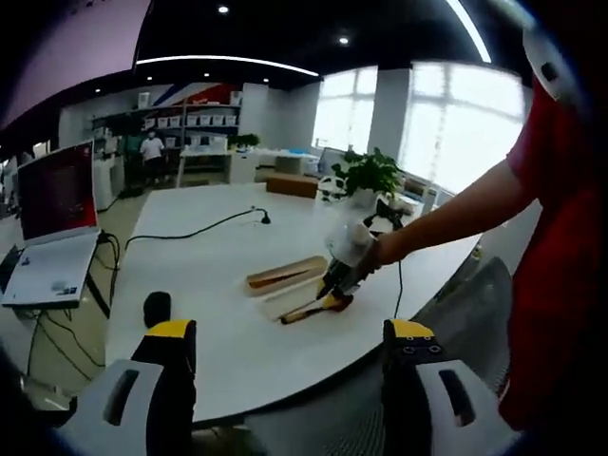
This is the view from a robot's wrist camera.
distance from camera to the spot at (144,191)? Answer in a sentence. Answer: The distance between the lens and the spot at (144,191) is 126.5 in.
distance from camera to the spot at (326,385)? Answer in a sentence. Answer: The distance between the lens and the spot at (326,385) is 10.9 in.
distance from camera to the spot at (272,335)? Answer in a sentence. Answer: The distance between the lens and the spot at (272,335) is 13.8 in.
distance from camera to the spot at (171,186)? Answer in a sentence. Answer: The distance between the lens and the spot at (171,186) is 140.3 in.
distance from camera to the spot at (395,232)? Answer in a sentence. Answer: The distance between the lens and the spot at (395,232) is 13.6 in.
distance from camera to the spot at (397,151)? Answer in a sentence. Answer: The distance between the lens and the spot at (397,151) is 101.3 in.
